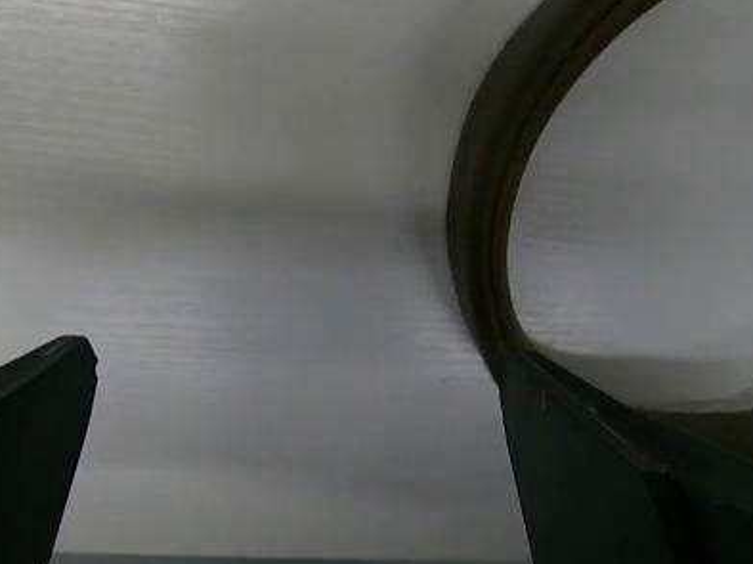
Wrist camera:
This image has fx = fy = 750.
Do we move right or left to line up with the brown headband at pixel (486, 192)?
right
What's the distance to the brown headband at pixel (486, 192) from the camera position in m?
0.177 m
